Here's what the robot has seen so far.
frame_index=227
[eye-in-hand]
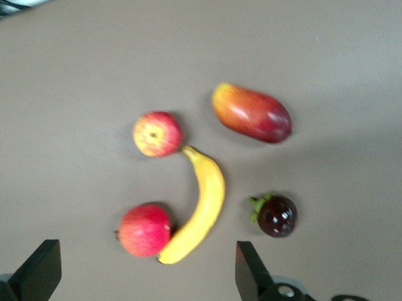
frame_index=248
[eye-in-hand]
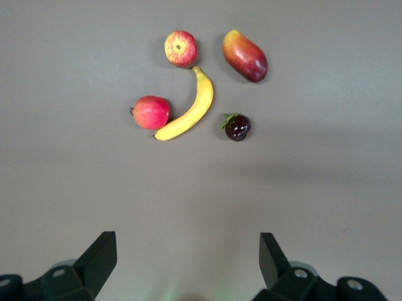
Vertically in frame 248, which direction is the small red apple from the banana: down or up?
up

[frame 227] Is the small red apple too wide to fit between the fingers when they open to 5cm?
Yes

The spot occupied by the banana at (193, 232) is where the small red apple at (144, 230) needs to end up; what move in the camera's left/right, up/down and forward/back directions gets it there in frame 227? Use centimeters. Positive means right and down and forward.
7.3, 0.8, 2.0

